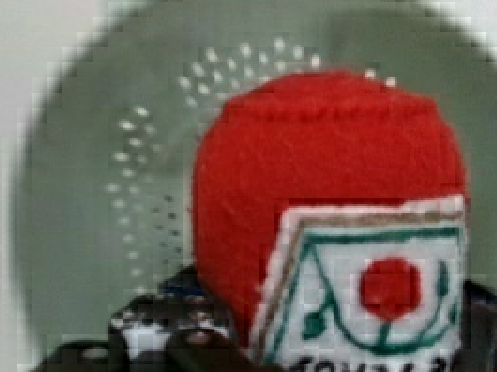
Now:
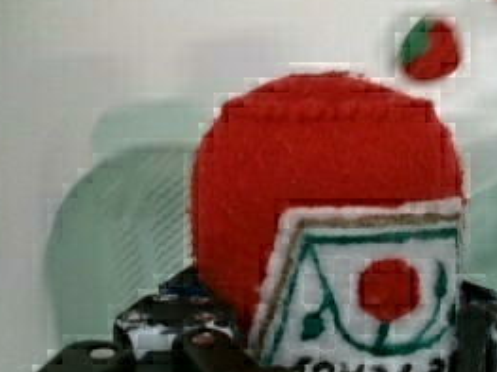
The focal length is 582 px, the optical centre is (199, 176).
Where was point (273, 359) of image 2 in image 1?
moved
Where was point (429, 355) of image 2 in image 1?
moved
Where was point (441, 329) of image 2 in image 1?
moved
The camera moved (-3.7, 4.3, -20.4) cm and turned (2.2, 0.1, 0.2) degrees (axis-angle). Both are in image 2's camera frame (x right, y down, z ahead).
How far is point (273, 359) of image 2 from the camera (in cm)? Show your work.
In image 1: it moved, so can't triangulate
Depth ~ 13.0 cm
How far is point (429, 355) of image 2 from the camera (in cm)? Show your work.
In image 1: it moved, so can't triangulate
Depth ~ 13.2 cm
